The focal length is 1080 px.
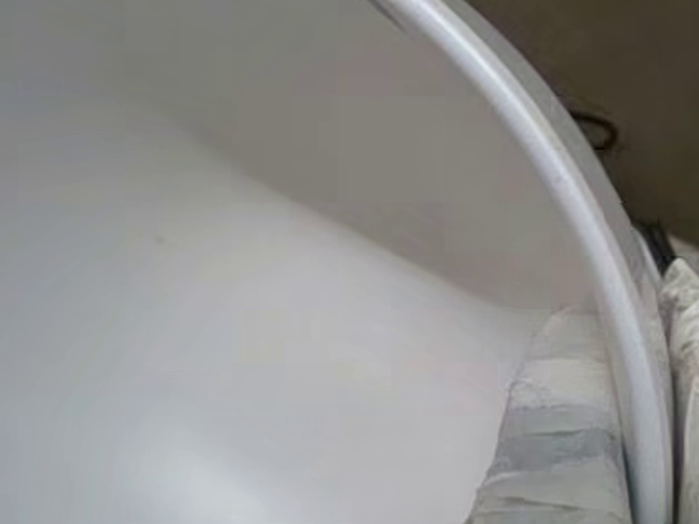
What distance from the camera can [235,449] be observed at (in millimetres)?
160

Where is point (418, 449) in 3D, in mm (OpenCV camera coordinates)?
(10, 28, 160)

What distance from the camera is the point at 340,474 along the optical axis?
0.530 feet

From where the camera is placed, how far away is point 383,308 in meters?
0.16

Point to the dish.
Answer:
(118,378)

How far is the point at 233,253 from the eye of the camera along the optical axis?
15.7cm

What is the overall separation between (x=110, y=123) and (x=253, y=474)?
5.3 cm

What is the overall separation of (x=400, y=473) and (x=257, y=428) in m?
0.02

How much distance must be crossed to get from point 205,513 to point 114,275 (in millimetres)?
36

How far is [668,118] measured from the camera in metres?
1.15

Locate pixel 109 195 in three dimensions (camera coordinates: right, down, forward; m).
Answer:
(-0.030, -0.008, 0.150)

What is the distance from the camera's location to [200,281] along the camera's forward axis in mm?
157

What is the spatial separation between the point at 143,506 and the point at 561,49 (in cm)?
111.1

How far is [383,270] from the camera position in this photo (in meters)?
0.15

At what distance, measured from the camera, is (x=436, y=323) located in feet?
0.51
